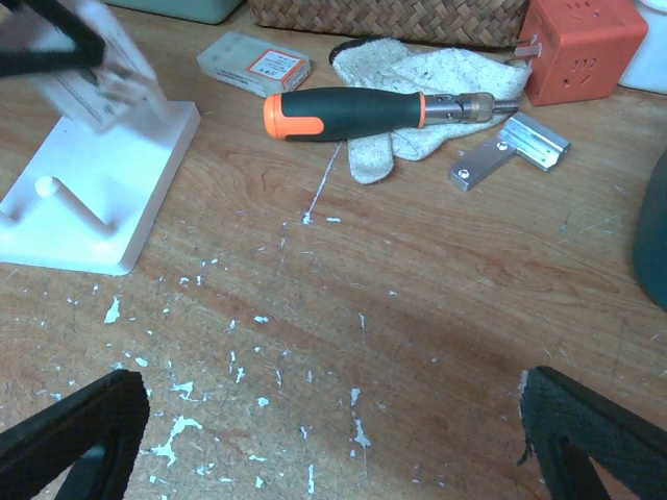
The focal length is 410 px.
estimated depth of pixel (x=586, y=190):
27.7 cm
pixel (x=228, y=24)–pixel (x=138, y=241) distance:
27.3 cm
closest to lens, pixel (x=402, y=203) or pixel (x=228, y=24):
pixel (x=402, y=203)
